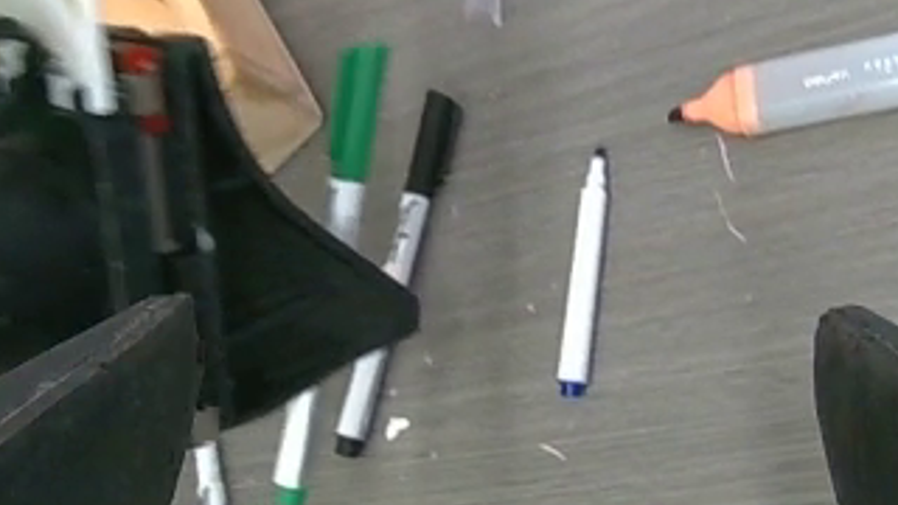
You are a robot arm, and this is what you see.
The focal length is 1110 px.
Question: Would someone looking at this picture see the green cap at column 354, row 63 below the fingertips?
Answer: no

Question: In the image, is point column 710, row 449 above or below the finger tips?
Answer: below

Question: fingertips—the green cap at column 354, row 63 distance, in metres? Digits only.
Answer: 0.318

